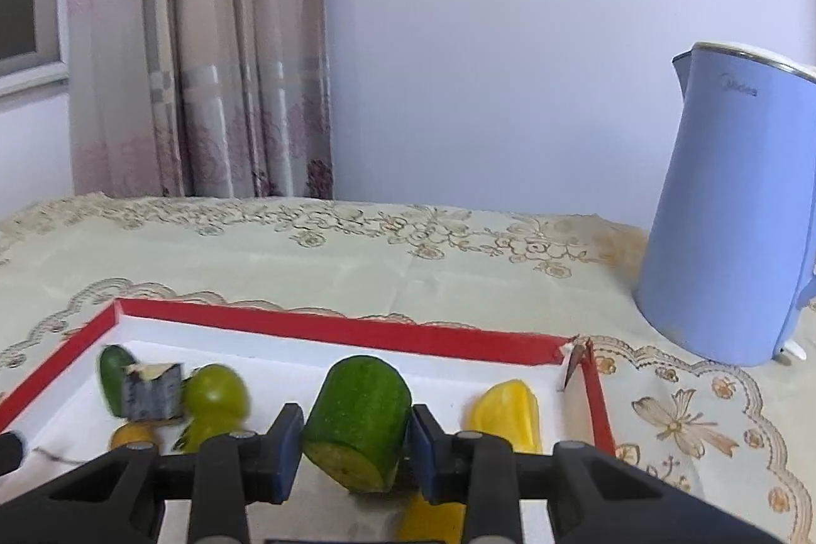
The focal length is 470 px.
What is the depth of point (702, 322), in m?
0.282
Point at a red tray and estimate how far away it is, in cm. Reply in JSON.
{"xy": [307, 326], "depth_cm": 29.0}
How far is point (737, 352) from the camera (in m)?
0.268
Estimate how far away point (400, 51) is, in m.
1.072
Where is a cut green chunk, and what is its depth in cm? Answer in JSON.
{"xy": [360, 421], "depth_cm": 12.7}
